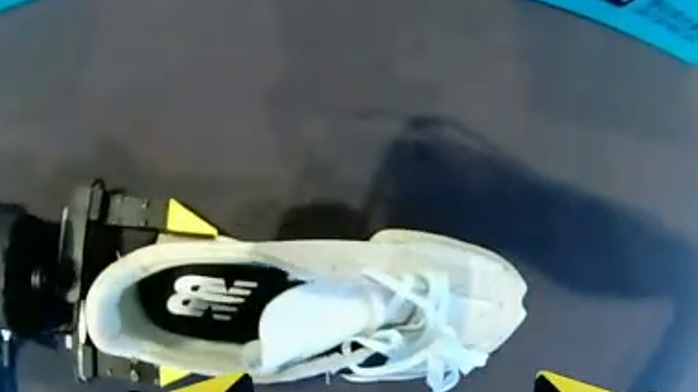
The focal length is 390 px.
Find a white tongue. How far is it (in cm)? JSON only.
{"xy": [315, 317], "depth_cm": 18.2}
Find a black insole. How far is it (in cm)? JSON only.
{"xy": [205, 300], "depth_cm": 22.9}
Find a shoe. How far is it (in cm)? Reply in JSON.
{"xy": [404, 304], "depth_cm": 21.1}
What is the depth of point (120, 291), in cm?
15.8
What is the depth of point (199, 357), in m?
0.21
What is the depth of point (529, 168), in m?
0.34
